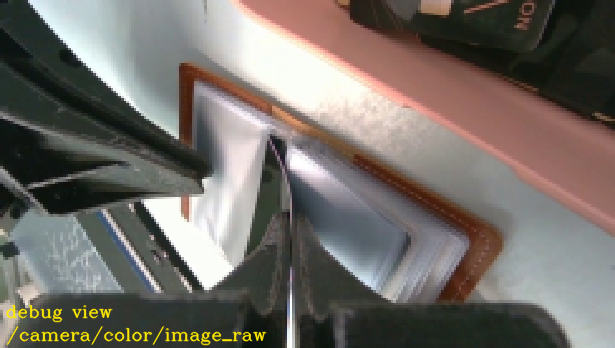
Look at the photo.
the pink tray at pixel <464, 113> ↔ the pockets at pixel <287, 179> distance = 83mm
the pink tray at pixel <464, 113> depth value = 79mm
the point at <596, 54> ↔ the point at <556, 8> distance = 13mm
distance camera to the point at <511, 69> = 94mm
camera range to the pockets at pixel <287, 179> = 151mm
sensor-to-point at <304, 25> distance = 98mm
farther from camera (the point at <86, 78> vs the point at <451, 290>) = the point at <86, 78>
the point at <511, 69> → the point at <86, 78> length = 167mm
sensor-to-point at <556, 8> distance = 84mm
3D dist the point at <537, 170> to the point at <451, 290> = 76mm
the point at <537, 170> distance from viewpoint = 69mm
